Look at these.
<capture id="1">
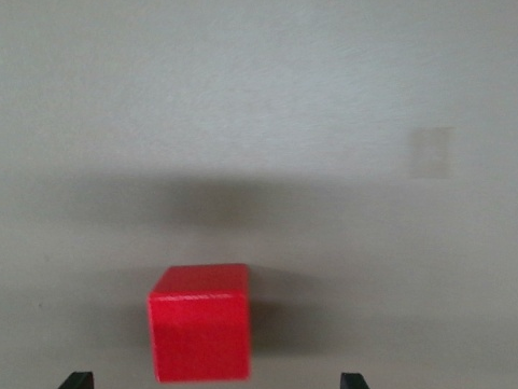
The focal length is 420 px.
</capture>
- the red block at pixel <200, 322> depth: 20 cm
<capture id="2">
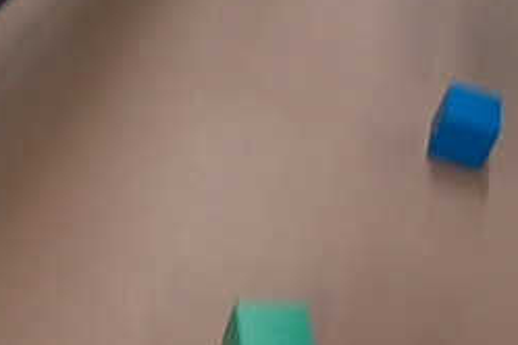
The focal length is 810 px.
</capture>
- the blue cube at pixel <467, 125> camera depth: 71 cm
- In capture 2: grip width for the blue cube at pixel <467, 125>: 6 cm
